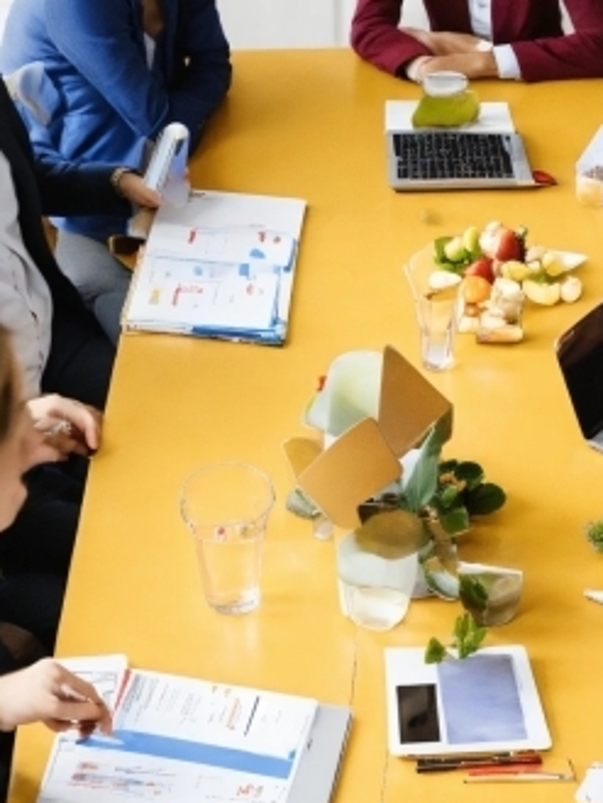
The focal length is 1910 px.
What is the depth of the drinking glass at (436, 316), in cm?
283.8
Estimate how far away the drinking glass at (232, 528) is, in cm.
238.3
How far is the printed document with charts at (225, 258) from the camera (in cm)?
307.8
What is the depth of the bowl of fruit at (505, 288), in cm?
302.1
